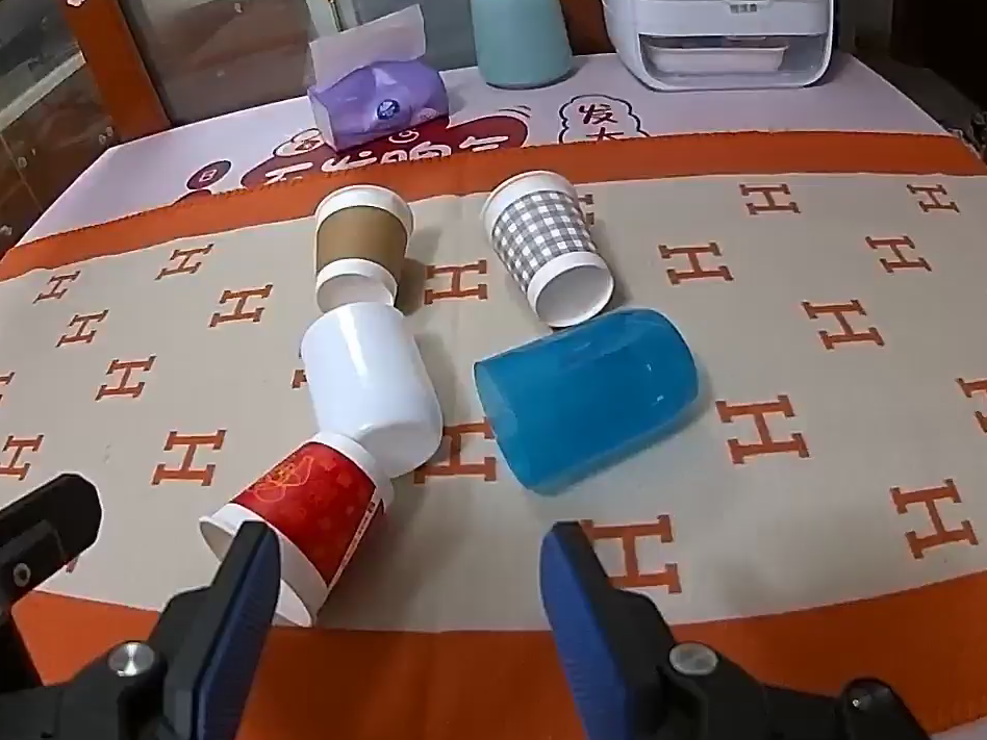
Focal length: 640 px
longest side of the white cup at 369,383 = 10.1 centimetres
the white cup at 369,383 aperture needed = 6.4 centimetres
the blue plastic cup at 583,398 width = 7.1 centimetres
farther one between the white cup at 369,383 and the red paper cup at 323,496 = the white cup
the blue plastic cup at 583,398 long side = 11.1 centimetres
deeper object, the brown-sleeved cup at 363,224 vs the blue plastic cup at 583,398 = the brown-sleeved cup
